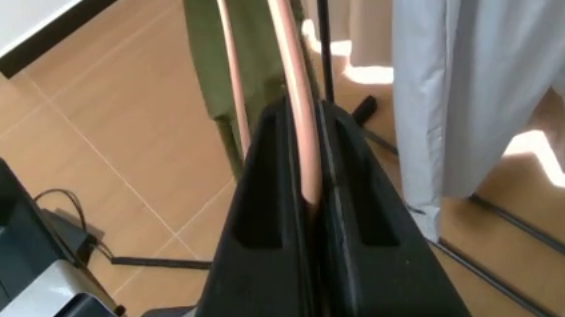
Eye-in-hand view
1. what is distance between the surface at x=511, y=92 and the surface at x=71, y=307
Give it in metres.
About 0.62 meters.
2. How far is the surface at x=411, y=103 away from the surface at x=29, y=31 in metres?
About 1.88 meters.
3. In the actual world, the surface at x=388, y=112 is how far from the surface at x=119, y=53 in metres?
About 1.13 meters.
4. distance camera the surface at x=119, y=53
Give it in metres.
About 1.76 meters.
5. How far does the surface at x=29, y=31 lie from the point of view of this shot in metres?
About 1.85 meters.
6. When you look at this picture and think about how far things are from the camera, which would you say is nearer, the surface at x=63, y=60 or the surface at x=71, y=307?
The surface at x=71, y=307.
